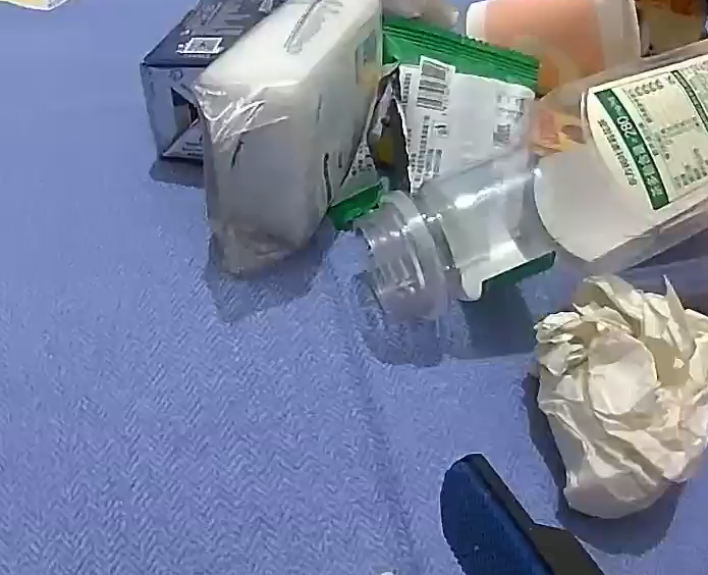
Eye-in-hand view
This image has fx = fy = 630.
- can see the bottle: yes
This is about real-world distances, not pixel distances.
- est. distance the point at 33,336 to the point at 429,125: 16 centimeters
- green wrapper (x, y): 456,92
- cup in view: yes
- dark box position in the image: 212,20
